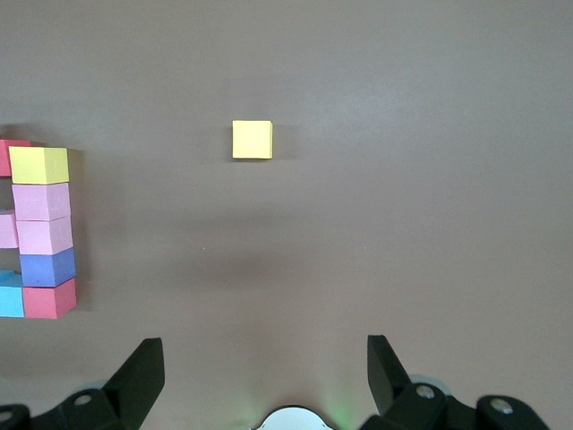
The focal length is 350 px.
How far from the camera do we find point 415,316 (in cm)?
67.4

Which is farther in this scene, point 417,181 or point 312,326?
point 312,326

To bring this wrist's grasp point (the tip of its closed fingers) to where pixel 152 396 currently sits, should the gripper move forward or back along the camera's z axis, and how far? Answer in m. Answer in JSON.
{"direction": "back", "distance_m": 0.028}

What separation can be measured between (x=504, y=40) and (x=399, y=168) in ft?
0.89

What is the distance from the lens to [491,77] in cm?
59.1

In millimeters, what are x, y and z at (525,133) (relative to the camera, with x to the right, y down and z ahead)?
(419, -147, 606)

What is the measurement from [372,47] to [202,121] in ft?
1.05

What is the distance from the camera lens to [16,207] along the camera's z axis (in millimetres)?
597

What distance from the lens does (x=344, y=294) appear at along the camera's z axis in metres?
0.67

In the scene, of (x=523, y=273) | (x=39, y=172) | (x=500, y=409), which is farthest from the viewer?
(x=523, y=273)

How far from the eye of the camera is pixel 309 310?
0.68 meters

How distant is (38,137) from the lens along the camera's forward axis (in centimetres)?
63.4

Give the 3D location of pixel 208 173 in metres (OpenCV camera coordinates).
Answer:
(-0.148, -0.079, 0.637)

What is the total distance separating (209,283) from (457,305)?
0.48 metres

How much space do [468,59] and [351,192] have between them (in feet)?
0.98

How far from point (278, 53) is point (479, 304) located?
598 millimetres

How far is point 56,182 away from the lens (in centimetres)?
61.4

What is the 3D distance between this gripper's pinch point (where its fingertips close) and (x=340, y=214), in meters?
0.49

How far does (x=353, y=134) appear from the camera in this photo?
2.022 ft

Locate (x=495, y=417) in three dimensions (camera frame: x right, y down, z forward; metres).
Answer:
(0.055, 0.054, 0.092)

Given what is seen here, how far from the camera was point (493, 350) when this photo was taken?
0.68 m

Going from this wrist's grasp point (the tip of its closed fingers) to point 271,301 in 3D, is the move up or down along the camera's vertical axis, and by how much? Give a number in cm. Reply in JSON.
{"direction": "down", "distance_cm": 10.7}

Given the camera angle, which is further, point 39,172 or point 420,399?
point 39,172

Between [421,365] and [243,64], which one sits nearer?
[243,64]

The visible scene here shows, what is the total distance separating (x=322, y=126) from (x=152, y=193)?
33.7 centimetres

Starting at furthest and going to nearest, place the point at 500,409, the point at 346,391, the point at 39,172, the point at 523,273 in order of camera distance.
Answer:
the point at 346,391
the point at 523,273
the point at 39,172
the point at 500,409

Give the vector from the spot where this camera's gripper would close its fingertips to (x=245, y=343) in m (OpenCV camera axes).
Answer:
(-0.075, 0.196, 0.533)
